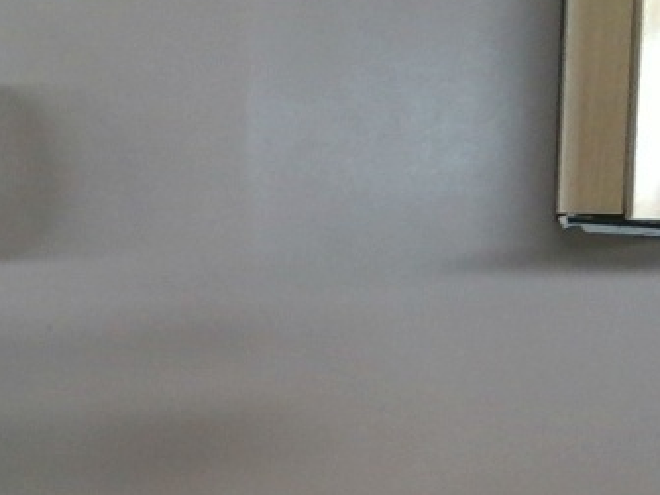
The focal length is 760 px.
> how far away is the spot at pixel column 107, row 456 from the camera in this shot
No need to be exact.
25 in.
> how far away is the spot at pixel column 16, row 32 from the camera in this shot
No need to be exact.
24 in.
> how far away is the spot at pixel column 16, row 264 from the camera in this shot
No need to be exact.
25 in.
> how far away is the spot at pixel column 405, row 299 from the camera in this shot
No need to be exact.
25 in.
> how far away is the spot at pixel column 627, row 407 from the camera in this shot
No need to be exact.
25 in.
